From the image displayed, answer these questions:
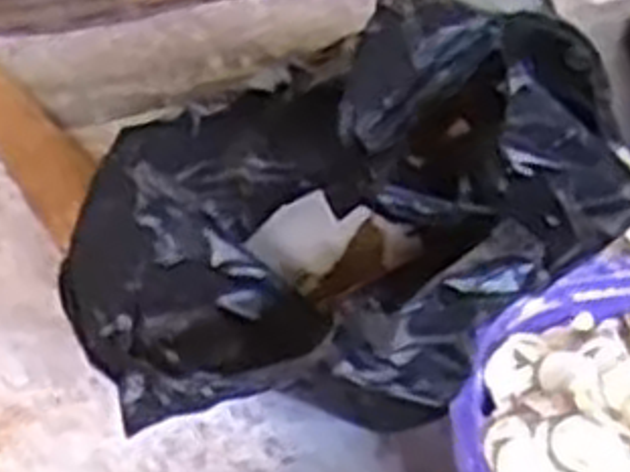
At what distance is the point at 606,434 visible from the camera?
638 mm

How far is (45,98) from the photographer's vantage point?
33.04 inches

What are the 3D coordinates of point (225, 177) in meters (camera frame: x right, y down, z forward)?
(-0.038, -0.025, 0.601)

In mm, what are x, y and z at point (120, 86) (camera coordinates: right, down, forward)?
(-117, -90, 852)

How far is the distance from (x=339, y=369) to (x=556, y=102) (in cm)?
17.3

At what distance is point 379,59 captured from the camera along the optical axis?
0.51 meters

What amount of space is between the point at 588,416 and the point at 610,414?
1.0cm

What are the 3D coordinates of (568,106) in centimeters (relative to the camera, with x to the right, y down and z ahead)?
(11.9, -6.1, 68.1)

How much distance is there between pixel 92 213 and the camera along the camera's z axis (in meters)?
0.54

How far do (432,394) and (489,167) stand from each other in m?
0.12

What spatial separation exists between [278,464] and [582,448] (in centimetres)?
14.2

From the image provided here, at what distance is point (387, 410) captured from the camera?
641mm

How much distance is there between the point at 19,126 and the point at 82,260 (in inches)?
10.42

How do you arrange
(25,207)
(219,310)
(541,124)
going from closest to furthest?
(219,310)
(541,124)
(25,207)

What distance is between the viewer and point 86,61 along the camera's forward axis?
0.85 meters

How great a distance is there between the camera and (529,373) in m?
0.66

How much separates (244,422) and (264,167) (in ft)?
0.50

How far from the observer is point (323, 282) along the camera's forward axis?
681 mm

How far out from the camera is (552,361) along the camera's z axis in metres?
0.66

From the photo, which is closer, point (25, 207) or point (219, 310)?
point (219, 310)

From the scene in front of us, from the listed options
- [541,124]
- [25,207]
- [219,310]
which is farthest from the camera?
[25,207]
